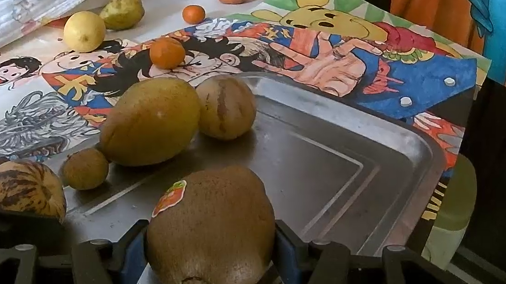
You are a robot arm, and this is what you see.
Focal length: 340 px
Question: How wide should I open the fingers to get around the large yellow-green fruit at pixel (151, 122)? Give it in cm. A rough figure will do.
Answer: Best guess: 6 cm.

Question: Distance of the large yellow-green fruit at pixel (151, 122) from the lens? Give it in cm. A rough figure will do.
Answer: The depth is 20 cm.

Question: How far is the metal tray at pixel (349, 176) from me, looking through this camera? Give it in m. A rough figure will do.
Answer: Somewhere near 0.21 m.

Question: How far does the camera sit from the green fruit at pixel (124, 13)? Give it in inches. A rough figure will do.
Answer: 18 in.

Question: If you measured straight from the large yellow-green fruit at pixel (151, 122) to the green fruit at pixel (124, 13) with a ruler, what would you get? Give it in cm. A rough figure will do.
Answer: Somewhere around 32 cm.

